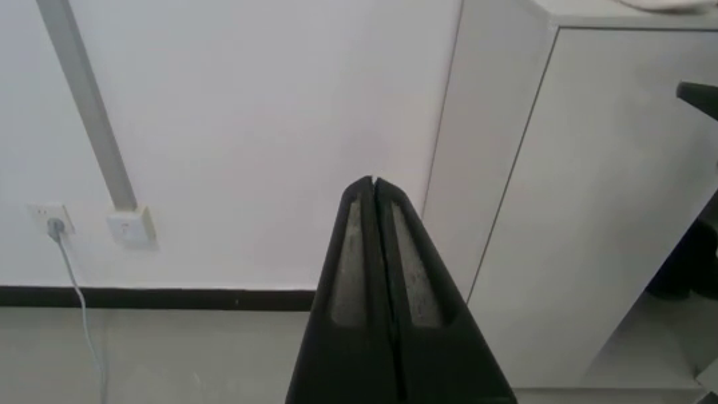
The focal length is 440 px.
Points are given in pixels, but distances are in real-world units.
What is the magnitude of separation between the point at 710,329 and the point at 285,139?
77.6cm

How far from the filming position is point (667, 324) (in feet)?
2.764

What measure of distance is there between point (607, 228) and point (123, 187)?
71.9 cm

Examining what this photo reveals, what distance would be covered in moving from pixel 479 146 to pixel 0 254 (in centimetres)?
88.4

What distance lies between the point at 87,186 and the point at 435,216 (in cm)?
58.8

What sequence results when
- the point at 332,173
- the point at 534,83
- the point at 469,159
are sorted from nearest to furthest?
the point at 534,83
the point at 469,159
the point at 332,173

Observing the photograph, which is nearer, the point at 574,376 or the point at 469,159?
the point at 469,159

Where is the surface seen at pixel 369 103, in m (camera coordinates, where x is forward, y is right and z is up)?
(0.674, 0.015, 0.151)

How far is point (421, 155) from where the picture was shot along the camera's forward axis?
733 millimetres

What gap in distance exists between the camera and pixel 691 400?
86.4cm

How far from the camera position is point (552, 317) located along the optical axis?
0.636 meters

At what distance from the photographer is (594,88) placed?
402mm

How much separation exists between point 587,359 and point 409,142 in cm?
46.4

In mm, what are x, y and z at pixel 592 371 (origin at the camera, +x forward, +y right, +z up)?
(785, 418, -304)

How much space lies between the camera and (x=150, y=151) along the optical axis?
68.8 centimetres

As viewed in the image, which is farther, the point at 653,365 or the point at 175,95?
the point at 653,365

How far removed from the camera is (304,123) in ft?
2.243

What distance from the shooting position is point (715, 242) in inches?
27.74

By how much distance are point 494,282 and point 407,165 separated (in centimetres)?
26.1

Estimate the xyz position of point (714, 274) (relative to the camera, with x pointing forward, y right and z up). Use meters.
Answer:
(0.685, 0.547, -0.113)

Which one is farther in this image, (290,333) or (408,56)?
(290,333)

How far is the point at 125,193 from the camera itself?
71.8 centimetres

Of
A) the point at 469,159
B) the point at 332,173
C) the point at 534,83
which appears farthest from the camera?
the point at 332,173
